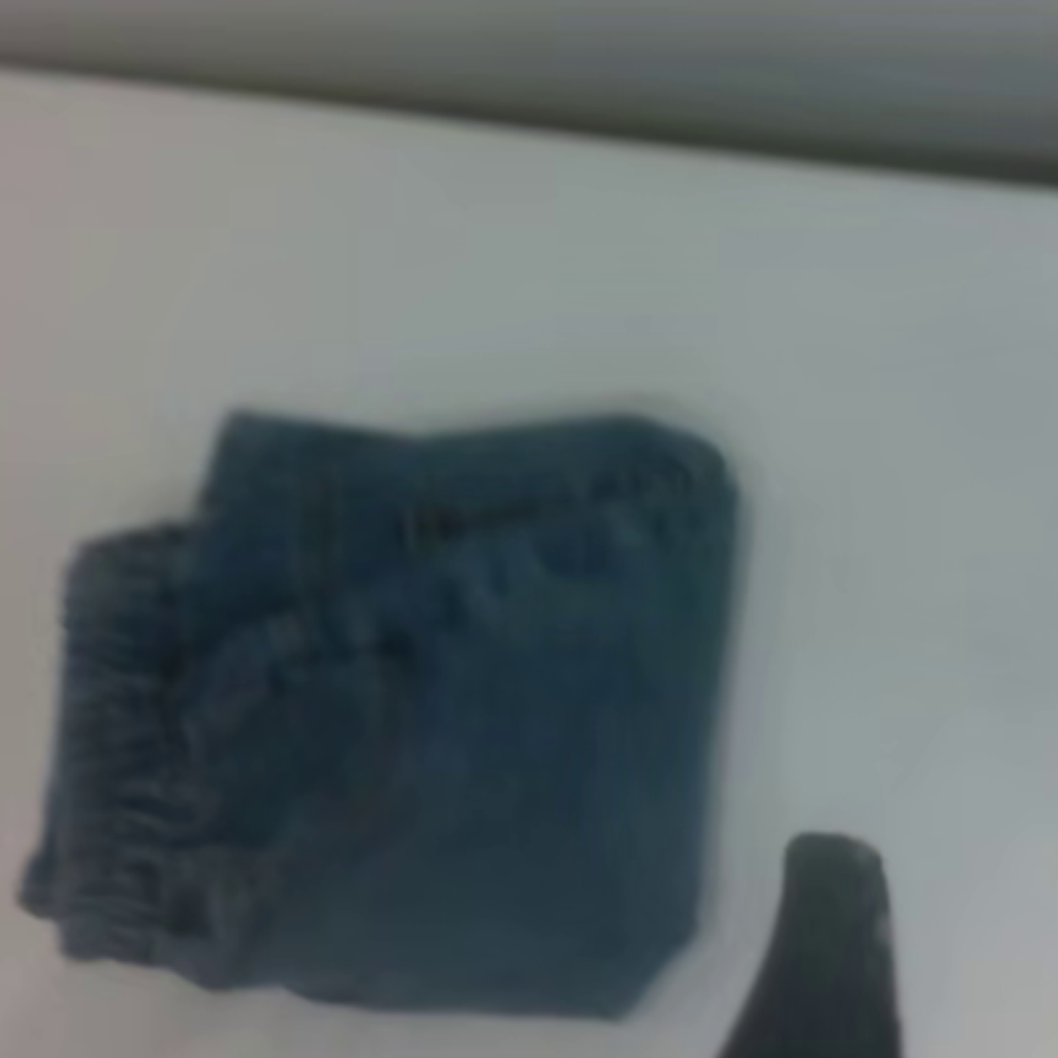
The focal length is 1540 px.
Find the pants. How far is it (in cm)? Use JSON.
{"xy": [417, 693], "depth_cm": 57.2}
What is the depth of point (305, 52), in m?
0.71
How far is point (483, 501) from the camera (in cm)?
58.6
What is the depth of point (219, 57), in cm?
73.5
